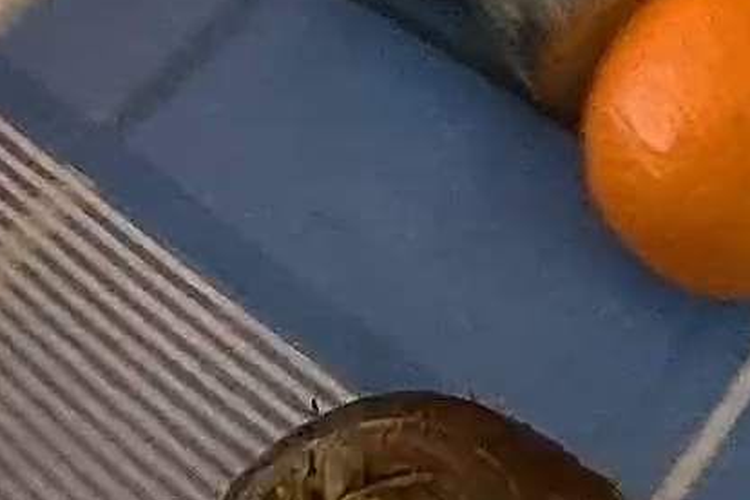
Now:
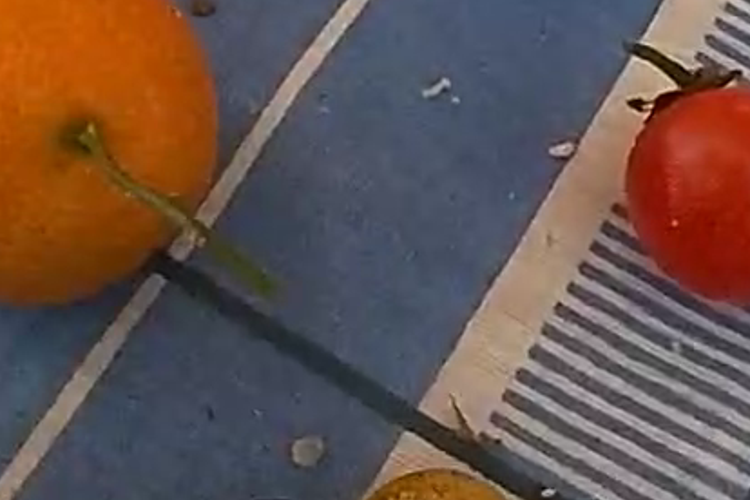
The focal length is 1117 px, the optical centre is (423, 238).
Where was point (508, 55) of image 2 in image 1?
out of view
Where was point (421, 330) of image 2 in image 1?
out of view
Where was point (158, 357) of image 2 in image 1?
out of view
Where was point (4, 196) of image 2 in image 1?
out of view
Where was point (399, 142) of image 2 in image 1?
out of view
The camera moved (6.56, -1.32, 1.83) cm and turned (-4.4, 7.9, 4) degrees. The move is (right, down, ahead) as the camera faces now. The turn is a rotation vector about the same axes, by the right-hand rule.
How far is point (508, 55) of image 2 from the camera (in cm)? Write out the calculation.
Same point in image 1: out of view, so can't triangulate
Depth by eye ≈ 14.9 cm
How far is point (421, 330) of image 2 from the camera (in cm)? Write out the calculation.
Same point in image 1: out of view, so can't triangulate
Depth by eye ≈ 13.5 cm
